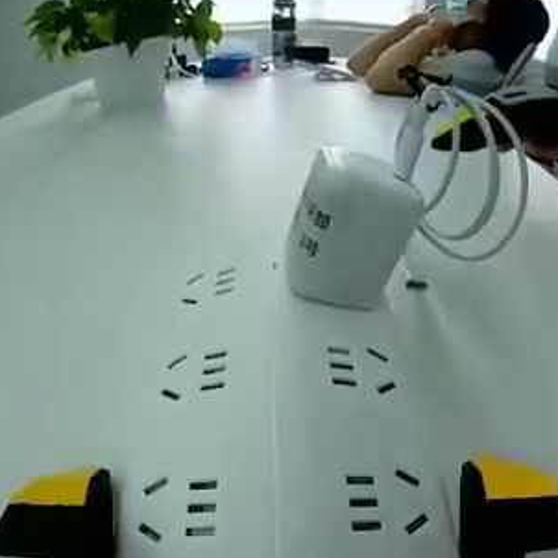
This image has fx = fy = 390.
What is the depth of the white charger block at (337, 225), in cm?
14.2
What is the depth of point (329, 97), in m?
0.608
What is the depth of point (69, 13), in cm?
51.8
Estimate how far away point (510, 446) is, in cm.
12.2
